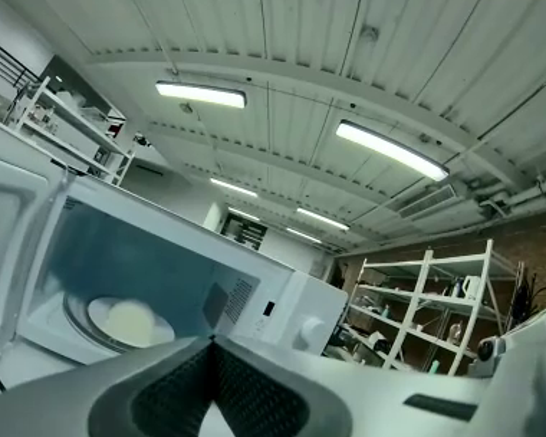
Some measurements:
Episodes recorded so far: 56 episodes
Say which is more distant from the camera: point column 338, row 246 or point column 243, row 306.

I'd go with point column 338, row 246.

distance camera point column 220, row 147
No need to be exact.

Estimated at 13ft.

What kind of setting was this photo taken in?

A large indoor workspace

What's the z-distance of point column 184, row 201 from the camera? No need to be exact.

Approximately 15ft.

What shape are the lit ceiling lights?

Long, thin rectangles

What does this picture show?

A tilted wrist-camera view of a gripper in front of an open white microwave with a round pale item inside, in a large room with shelves and ceiling lights.

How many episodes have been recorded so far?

56 episodes

